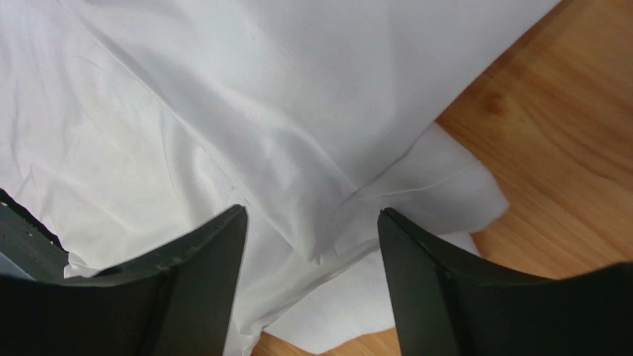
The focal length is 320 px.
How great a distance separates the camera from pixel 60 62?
0.223 meters

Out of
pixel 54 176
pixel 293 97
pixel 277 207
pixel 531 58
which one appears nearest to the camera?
pixel 531 58

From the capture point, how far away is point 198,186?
225mm

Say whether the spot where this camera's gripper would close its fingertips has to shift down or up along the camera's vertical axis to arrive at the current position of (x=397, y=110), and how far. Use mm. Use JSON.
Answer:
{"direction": "up", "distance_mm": 45}

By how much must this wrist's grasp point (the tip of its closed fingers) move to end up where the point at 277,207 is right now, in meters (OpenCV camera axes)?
(-0.018, -0.001, 0.022)

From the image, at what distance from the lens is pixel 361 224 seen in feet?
0.539

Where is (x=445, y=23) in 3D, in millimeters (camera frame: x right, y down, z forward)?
(51, -59, 121)

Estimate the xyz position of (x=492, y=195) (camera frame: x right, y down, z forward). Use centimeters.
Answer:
(8.1, 0.8, 14.2)

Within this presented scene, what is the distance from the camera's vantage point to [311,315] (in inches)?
9.56

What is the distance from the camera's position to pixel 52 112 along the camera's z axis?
0.830ft

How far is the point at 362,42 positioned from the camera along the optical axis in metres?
0.134

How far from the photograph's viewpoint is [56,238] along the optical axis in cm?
35.9

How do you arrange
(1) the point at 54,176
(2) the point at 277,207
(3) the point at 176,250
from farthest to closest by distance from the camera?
(1) the point at 54,176, (2) the point at 277,207, (3) the point at 176,250

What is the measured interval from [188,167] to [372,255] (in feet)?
0.448

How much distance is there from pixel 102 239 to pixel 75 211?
36 millimetres

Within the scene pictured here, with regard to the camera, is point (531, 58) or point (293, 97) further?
point (293, 97)

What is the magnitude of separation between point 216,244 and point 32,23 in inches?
9.07

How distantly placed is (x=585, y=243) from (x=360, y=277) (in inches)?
4.61

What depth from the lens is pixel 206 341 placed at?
0.098 m

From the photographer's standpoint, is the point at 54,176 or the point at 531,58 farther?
the point at 54,176

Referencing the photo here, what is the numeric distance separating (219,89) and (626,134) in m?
0.178

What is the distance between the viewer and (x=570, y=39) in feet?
0.374

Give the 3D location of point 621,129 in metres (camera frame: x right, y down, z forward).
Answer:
(0.117, -0.018, 0.120)

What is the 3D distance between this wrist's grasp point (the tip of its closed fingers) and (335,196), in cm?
1.9

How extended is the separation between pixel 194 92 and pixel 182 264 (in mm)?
124

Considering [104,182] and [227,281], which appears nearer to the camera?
[227,281]

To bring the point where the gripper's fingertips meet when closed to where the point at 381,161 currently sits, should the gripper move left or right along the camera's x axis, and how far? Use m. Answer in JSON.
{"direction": "right", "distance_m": 0.032}
